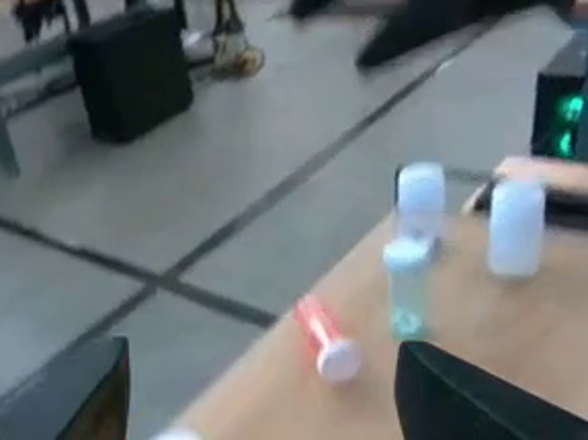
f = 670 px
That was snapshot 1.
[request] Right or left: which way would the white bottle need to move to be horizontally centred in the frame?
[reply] Left.
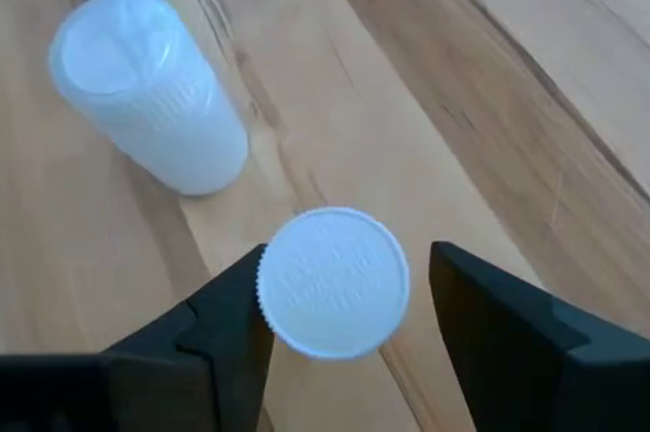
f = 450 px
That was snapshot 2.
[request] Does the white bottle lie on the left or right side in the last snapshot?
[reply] Left.
